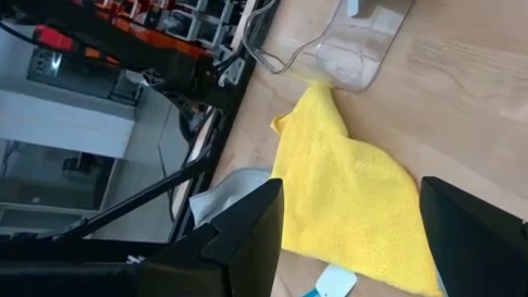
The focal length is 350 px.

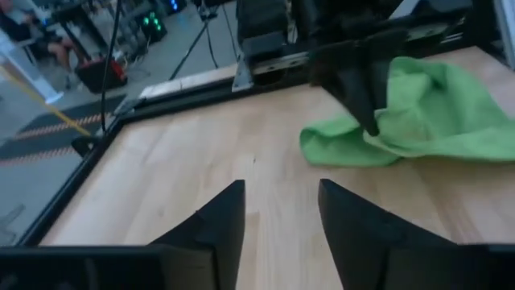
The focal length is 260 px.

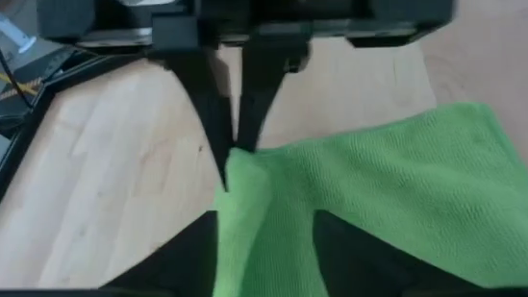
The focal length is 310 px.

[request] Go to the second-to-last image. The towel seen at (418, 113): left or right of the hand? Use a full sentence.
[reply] To grasp the towel seen at (418, 113), the jaws have to slide right.
